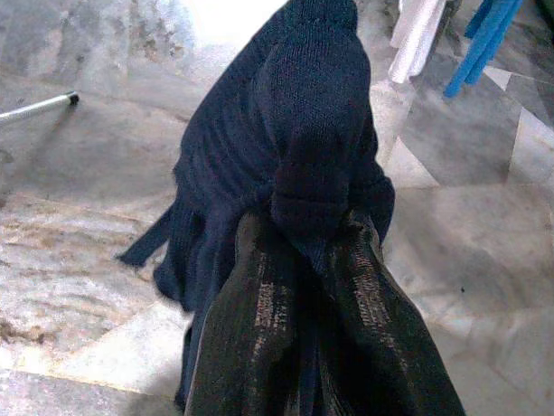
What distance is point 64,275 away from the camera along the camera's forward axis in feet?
2.309

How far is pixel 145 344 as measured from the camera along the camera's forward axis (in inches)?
26.26

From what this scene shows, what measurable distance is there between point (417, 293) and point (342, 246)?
2.637 ft

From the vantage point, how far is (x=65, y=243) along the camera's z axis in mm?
733

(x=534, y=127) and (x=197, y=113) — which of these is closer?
(x=197, y=113)

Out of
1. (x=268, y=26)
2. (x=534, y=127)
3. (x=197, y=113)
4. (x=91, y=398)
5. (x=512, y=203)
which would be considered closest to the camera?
(x=268, y=26)

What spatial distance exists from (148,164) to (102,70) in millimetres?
327

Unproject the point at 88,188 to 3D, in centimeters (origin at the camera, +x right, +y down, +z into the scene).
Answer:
(-41.3, -4.2, 79.8)

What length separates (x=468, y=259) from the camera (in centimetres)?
85.9

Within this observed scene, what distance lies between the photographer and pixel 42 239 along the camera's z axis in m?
0.731

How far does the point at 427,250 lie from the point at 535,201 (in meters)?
0.377

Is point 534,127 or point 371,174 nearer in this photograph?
point 371,174

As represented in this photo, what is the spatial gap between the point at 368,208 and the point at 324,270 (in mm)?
40

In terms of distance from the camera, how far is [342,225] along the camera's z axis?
0.267 ft

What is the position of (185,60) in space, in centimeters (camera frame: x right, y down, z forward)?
(-25.5, -41.2, 101.6)

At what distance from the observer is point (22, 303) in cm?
67.1

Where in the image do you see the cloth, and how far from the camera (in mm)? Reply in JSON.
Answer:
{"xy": [304, 171], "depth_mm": 76}

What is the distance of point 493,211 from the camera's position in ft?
3.050
